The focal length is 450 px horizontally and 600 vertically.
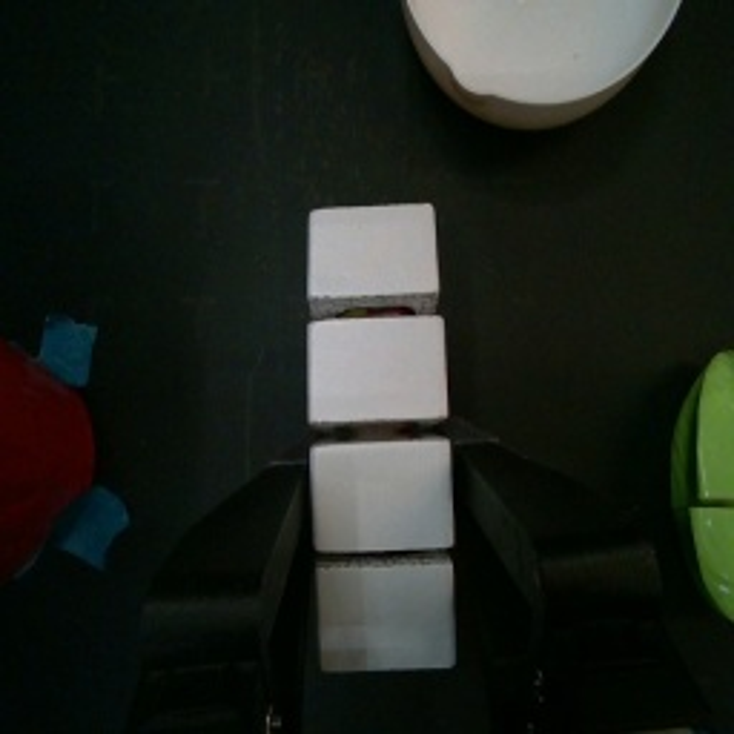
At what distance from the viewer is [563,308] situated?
21.3 centimetres

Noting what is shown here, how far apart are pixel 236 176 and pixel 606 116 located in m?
0.186

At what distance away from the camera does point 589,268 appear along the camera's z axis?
21.4 cm

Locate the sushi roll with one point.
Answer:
[379, 431]

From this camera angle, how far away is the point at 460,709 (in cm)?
19.4

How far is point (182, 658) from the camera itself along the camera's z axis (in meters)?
0.069

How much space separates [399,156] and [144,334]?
0.467 ft

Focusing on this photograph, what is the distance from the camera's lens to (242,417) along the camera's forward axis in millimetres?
215

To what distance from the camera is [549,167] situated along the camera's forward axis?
219mm

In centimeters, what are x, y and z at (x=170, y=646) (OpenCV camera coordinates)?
(-3.1, 3.2, 6.9)

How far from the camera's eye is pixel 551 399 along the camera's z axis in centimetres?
20.9

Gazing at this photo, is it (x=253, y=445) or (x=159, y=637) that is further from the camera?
(x=253, y=445)

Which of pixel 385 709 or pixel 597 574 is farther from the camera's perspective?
pixel 385 709

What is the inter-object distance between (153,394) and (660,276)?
24.7 cm

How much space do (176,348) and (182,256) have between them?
0.114 feet

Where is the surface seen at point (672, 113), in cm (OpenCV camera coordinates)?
(15.0, -9.5, 21.9)

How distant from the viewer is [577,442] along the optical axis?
20.6cm
